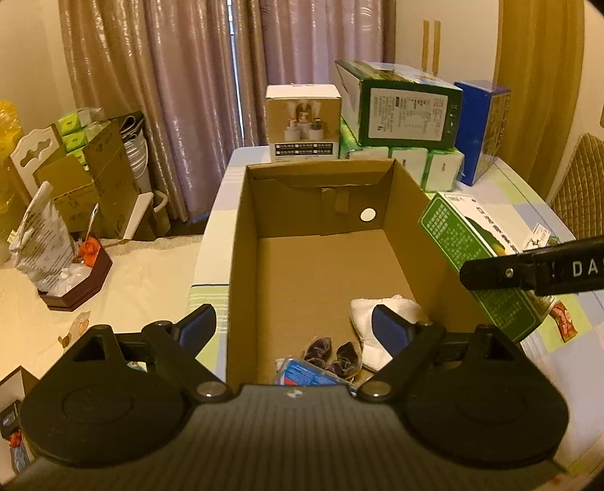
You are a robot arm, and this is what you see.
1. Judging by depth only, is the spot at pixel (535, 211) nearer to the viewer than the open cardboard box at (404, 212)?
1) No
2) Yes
1) No
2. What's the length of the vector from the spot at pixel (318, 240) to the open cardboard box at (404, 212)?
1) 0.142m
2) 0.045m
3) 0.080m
1) 0.142m
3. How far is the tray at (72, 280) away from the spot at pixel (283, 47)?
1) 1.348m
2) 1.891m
1) 1.348m
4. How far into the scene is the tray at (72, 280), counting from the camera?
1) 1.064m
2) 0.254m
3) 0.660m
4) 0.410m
3) 0.660m
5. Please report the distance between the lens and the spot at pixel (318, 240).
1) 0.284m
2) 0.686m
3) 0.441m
3) 0.441m
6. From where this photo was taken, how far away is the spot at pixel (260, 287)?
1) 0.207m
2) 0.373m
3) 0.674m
2) 0.373m
